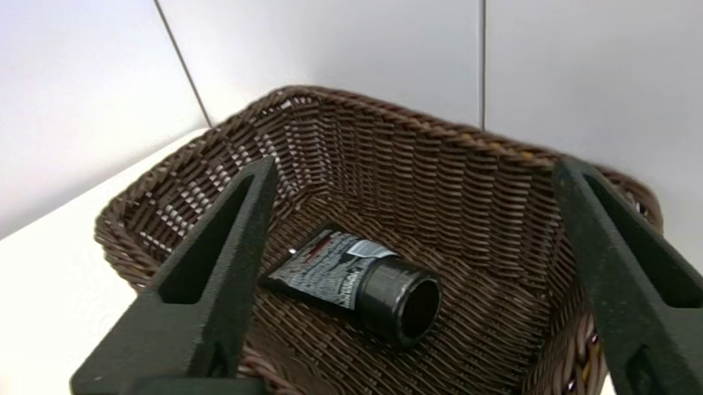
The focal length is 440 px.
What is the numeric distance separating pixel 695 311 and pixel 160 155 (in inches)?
22.25

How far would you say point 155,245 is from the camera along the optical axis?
12.07 inches

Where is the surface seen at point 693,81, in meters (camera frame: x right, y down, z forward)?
(0.152, -0.052, 0.185)

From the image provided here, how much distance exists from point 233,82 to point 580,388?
0.440 m

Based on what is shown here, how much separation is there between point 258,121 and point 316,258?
127 mm

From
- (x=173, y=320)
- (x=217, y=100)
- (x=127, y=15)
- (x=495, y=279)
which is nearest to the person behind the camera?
(x=173, y=320)

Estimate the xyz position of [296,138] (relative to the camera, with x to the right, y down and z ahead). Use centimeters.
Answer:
(-4.7, -5.2, 38.6)

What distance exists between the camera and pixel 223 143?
34.7 cm

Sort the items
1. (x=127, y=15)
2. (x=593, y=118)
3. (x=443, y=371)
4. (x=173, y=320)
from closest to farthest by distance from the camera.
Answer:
1. (x=173, y=320)
2. (x=593, y=118)
3. (x=443, y=371)
4. (x=127, y=15)

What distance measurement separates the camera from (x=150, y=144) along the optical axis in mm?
556

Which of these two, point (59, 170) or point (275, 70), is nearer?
point (275, 70)

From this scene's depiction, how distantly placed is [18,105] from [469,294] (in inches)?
18.28

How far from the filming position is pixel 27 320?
0.375m

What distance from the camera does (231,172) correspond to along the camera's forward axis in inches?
13.94

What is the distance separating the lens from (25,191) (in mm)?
484

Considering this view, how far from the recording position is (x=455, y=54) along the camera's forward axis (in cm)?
26.6

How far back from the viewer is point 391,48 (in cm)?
29.9

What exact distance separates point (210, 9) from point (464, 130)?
294 millimetres

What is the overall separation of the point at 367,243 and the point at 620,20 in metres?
0.198

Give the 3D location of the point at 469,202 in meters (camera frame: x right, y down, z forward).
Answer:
(0.081, 0.003, 0.300)

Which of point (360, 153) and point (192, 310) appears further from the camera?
point (360, 153)

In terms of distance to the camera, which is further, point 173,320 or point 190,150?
point 190,150

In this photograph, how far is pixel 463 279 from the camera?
1.034ft
